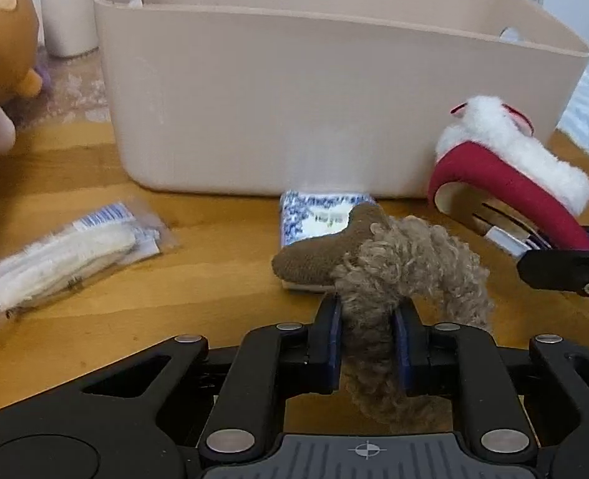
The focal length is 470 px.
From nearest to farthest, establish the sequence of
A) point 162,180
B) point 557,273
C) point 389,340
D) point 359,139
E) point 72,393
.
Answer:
point 72,393 < point 389,340 < point 557,273 < point 359,139 < point 162,180

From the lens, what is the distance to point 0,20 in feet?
0.894

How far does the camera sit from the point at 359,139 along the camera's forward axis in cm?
24.1

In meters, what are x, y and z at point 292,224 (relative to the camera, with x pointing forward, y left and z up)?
(0.242, 0.001, 0.008)

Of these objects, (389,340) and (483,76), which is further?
(483,76)

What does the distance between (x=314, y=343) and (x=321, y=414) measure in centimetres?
9.2

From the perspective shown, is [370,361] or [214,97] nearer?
[370,361]

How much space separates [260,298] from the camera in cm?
22.7

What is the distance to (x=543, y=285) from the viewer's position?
0.601 feet

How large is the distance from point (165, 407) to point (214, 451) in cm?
1.6

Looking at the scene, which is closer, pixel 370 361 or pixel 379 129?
pixel 370 361

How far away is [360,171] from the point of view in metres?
0.259

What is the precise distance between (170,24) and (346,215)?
13.3cm

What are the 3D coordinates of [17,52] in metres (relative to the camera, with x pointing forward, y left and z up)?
(0.297, 0.224, 0.136)

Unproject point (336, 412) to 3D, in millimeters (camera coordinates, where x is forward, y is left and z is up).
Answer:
(186, -16, -72)

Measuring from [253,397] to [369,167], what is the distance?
0.649ft

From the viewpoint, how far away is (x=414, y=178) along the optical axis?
0.267 m

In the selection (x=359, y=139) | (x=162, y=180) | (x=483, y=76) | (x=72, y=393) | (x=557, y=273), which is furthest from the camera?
(x=162, y=180)

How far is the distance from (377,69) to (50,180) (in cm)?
21.6

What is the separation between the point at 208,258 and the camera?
9.59 inches

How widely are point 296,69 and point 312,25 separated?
23mm

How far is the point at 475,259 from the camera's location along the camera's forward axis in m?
0.147

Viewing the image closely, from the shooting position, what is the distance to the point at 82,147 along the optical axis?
0.998 ft
